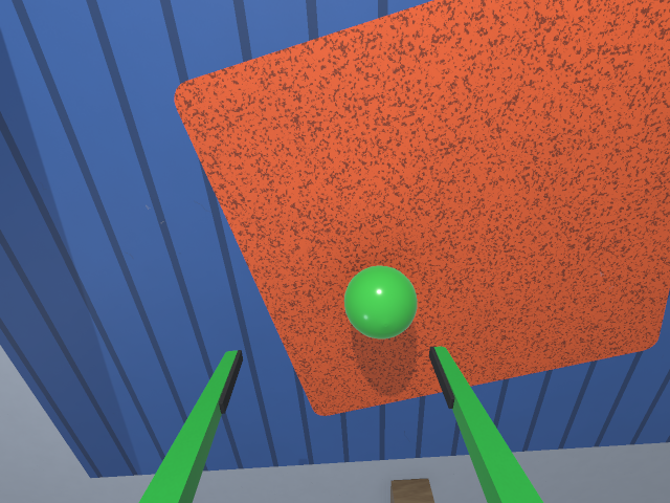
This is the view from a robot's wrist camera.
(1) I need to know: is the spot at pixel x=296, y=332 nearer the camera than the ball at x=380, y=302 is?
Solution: no
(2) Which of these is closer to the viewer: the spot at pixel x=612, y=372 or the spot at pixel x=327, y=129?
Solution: Should be the spot at pixel x=327, y=129.
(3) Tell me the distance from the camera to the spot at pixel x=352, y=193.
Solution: Close to 18.7cm.
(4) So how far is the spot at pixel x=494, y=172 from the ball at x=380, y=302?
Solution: Around 9.7cm, point to point.
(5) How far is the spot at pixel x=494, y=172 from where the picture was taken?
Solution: Maybe 18.4cm.
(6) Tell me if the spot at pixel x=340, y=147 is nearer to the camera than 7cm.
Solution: no
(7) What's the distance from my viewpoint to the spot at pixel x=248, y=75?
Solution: Around 16.0cm.
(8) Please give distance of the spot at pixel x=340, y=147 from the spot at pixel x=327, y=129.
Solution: Estimated: 1.2cm.
